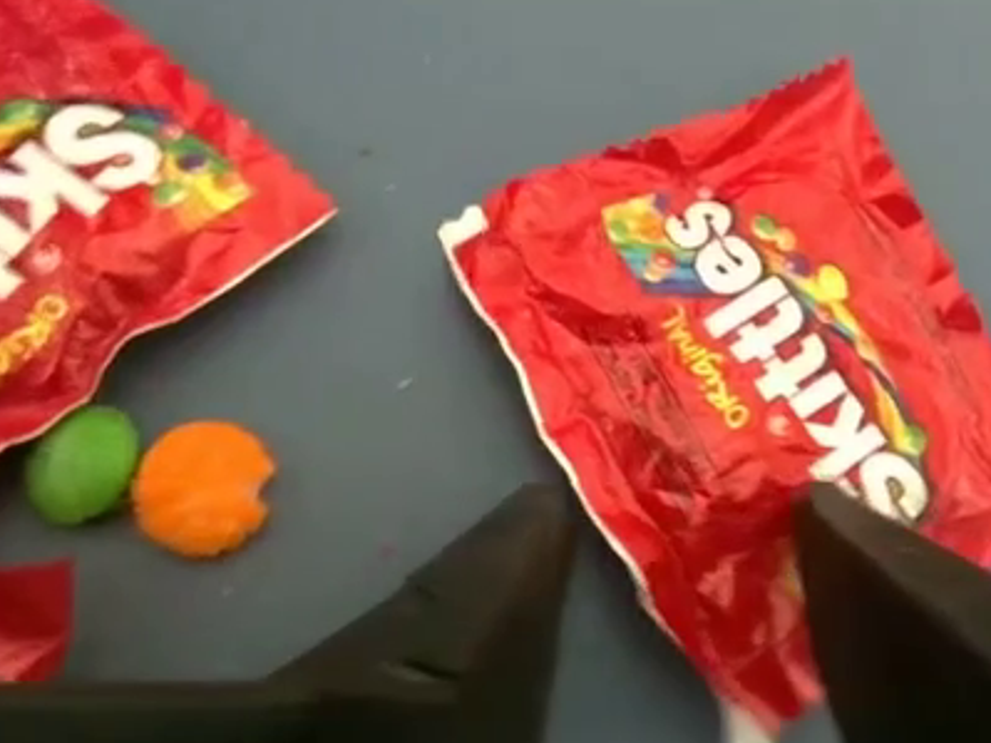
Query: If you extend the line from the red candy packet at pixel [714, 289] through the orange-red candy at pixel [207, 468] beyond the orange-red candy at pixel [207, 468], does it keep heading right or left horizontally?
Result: Left.
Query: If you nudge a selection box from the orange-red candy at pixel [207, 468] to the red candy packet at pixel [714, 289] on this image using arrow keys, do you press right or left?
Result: Right.
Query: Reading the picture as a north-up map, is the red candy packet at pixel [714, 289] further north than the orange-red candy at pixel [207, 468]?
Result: Yes.
